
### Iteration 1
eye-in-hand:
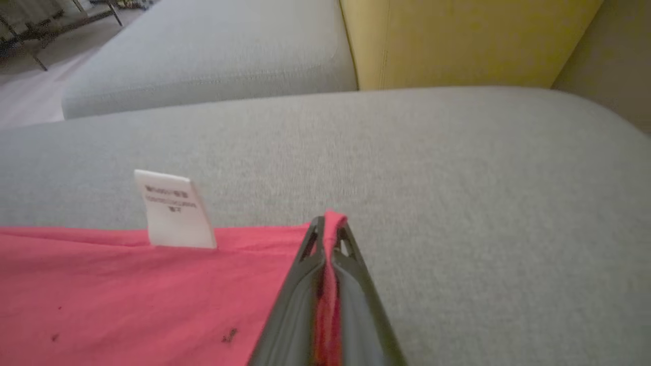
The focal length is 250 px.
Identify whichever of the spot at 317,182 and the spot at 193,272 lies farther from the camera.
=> The more distant is the spot at 317,182.
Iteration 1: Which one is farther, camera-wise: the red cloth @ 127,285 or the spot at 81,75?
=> The more distant is the spot at 81,75.
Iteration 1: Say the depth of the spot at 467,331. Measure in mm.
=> 125 millimetres, roughly.

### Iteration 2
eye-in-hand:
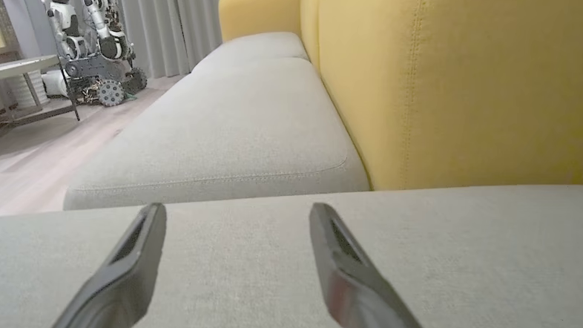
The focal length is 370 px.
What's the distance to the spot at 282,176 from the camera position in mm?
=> The spot at 282,176 sits about 616 millimetres away.
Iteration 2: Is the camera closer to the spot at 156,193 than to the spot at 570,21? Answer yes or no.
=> No
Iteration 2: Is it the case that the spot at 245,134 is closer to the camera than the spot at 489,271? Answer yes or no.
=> No
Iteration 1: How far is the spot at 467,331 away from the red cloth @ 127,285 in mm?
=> Just about 186 millimetres.
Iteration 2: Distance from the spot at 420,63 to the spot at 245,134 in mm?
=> I'd say 328 millimetres.
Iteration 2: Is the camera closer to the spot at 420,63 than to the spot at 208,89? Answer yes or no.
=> Yes
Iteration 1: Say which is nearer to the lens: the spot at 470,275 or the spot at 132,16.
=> The spot at 470,275 is in front.
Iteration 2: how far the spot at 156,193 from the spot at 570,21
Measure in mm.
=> I'd say 612 millimetres.
